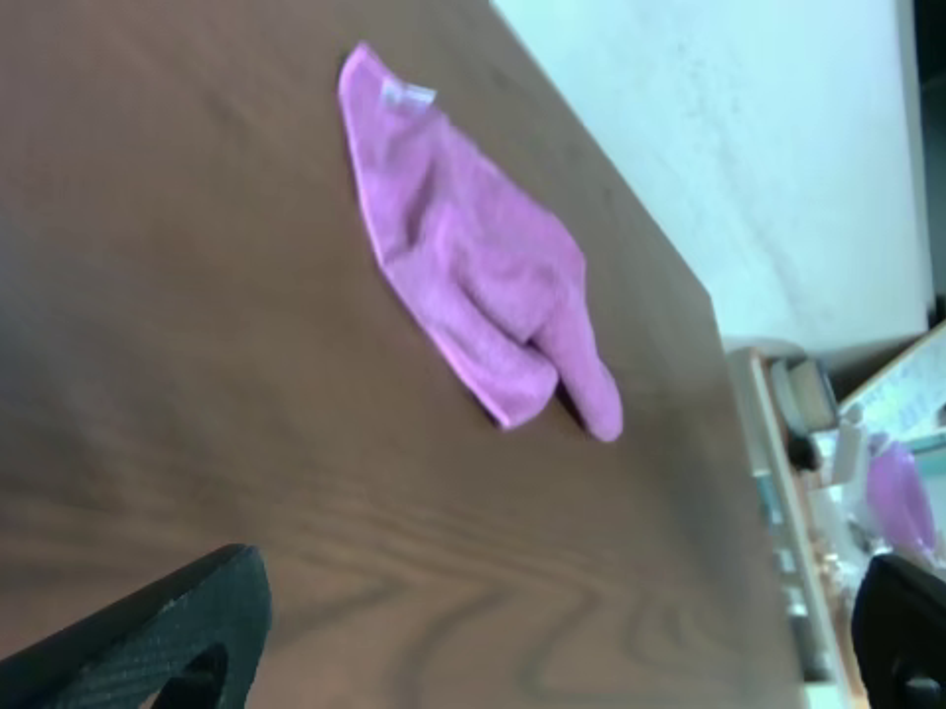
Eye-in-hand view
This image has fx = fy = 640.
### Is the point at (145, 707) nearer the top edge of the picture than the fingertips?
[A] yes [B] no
B

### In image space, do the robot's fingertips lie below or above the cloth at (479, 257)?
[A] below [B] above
A

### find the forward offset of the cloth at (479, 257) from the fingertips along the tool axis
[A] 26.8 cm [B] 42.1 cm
A

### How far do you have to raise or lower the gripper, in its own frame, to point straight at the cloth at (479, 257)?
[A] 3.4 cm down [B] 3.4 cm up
A

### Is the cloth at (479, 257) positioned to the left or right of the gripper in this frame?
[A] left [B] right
A

